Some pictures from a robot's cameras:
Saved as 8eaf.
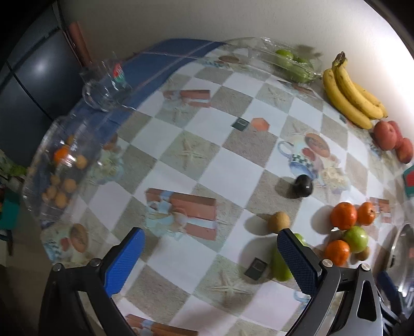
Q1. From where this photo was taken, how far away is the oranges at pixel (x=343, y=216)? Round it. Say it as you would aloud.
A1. fourteen centimetres

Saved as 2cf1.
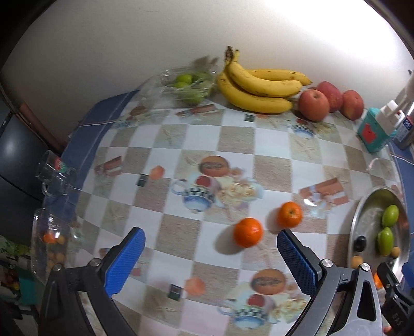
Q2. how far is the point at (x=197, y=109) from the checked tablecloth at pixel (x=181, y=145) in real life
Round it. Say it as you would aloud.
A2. eleven centimetres

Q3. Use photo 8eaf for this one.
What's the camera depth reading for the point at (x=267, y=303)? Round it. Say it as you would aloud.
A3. fourteen centimetres

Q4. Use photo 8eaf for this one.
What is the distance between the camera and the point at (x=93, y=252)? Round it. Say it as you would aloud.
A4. seventeen centimetres

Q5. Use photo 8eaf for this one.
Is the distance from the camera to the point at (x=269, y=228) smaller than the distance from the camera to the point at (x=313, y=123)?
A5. yes

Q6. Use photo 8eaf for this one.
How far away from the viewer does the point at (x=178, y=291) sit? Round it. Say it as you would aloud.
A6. fifteen centimetres

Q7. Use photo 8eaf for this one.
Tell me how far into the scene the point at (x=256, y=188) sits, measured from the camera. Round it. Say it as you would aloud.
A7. twenty centimetres

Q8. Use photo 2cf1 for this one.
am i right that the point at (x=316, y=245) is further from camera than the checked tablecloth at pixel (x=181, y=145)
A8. no

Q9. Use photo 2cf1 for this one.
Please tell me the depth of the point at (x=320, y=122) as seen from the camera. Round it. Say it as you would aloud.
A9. twenty-eight centimetres

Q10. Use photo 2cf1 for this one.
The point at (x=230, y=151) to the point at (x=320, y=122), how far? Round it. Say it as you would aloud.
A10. twenty-three centimetres

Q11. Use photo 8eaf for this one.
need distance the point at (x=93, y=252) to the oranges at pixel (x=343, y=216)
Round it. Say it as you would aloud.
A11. thirty-four centimetres

